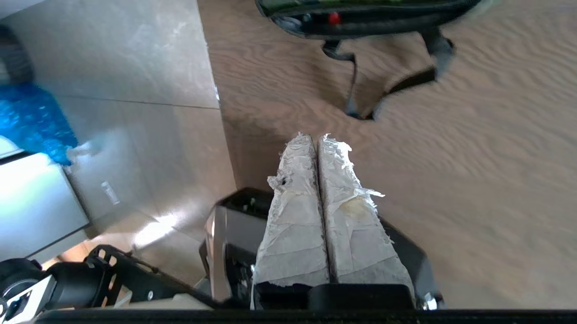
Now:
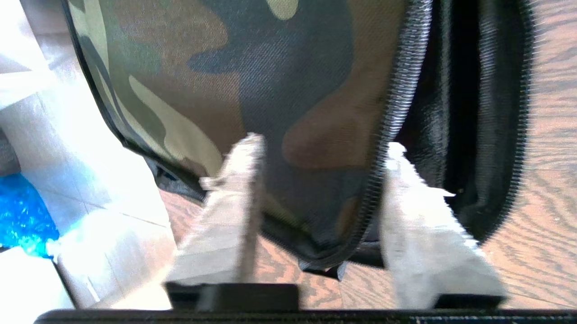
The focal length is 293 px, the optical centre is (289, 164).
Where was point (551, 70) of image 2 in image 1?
out of view
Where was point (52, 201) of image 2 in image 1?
[75, 107]
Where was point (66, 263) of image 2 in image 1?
[80, 172]
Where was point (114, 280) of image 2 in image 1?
[142, 178]
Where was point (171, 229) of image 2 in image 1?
[220, 109]
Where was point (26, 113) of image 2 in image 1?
[55, 11]
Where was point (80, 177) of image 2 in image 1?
[119, 74]
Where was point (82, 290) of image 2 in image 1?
[97, 197]
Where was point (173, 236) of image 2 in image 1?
[221, 115]
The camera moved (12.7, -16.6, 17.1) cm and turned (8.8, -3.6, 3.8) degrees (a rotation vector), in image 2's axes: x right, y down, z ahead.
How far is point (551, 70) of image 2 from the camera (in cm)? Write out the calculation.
In image 1: out of view, so can't triangulate
Depth ≈ 21.2 cm
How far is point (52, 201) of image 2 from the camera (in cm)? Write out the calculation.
In image 1: (75, 107)
Lens distortion: small
Without the rotation = (75, 107) rotated by (-8.8, 3.6, -3.8) degrees = (103, 167)
Disparity in x = 103 − 52 = 51 px
Pixels from centre = 103 − 289 = -186 px
Depth = (focal length × move right − pixels from centre × move ahead) / disparity = (293 × 12.7 − (-186) × 17.1) / 51 = (3721.1 − (-3180.6)) / 51 = 6901.7 / 51 = 135.3 cm
